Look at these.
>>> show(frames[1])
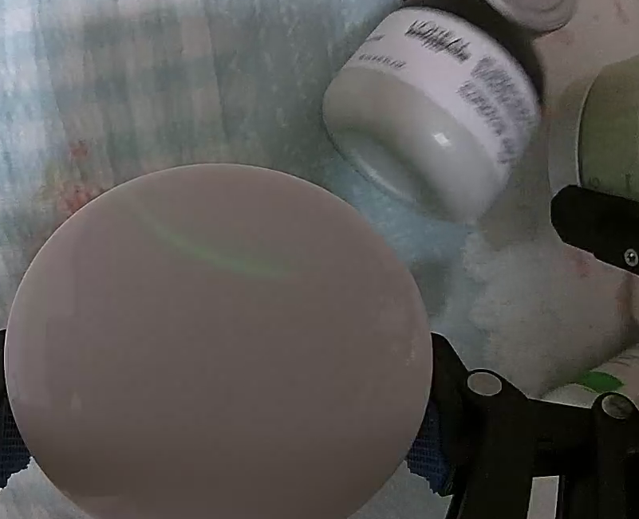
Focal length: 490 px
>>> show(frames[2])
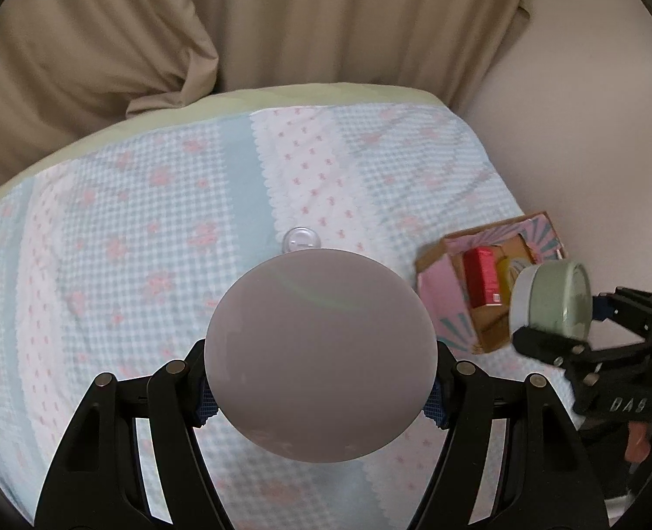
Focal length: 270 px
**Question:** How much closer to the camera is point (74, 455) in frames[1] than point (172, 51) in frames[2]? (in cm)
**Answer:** 29.8 centimeters.

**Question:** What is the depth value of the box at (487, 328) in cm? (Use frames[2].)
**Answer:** 39.5 centimeters.

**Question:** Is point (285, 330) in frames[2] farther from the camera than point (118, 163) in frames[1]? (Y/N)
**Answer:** N.

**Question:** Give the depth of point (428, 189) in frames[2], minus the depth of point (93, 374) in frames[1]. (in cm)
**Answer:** 42.0 centimeters.

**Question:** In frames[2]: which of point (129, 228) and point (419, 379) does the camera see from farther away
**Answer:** Point (129, 228).

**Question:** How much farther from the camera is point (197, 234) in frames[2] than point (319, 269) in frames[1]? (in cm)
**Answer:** 30.4 centimeters.

